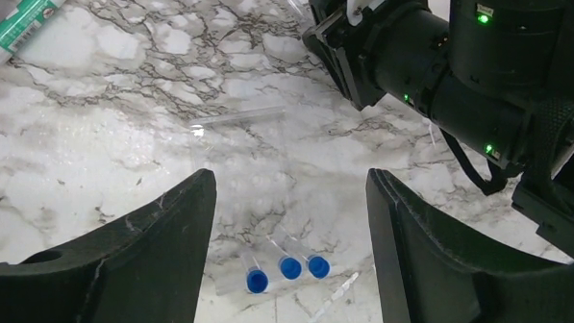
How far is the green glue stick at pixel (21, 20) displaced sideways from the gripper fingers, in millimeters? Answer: 202 to the left
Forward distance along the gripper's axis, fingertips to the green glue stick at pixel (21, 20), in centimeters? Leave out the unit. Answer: 17.0
